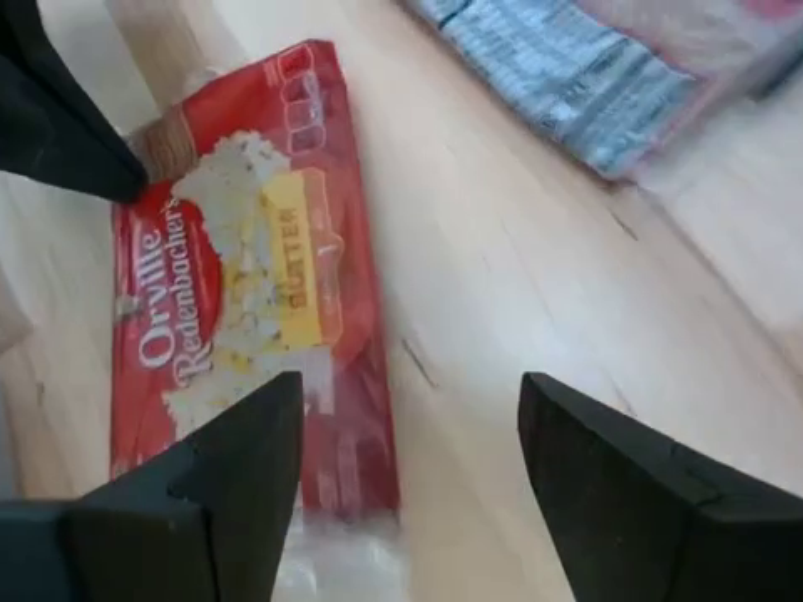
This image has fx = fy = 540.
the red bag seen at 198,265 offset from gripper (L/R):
6.6 cm to the left
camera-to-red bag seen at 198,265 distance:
18.6 cm
